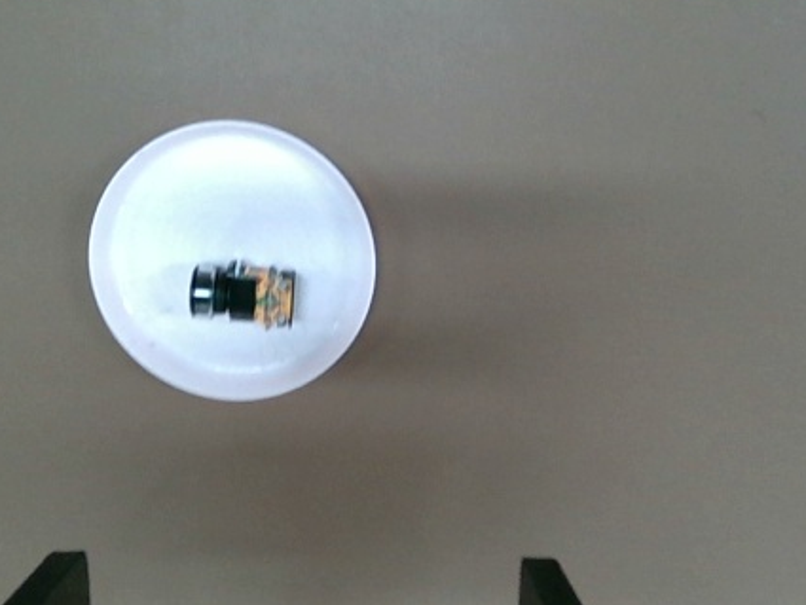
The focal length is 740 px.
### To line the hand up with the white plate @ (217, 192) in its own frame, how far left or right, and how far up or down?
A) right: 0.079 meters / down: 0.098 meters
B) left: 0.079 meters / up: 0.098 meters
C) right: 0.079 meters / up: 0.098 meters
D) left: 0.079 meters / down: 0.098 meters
B

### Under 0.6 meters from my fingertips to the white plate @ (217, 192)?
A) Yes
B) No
A

